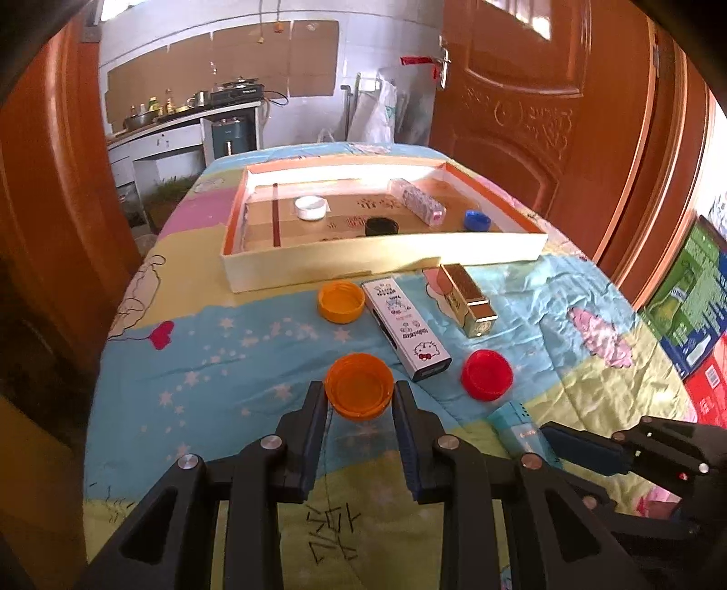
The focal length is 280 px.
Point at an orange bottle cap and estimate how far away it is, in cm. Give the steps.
Pixel: (359, 386)
Edge pixels: (351, 353), (369, 420)
Apparent span = √((369 - 351)² + (420 - 353)²) = 69 px
Physical span ≈ 3.1 cm
Distance from the camera = focal length × physical span / apparent span = 280 × 3.1 / 69 = 12.6 cm
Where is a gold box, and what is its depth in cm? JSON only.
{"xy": [468, 300], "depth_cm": 17.7}
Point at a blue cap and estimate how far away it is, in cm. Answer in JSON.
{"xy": [477, 220], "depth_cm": 27.3}
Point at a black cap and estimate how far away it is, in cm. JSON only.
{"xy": [382, 226], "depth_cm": 24.2}
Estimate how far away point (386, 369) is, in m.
0.123
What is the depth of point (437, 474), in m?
0.069
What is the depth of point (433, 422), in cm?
9.2
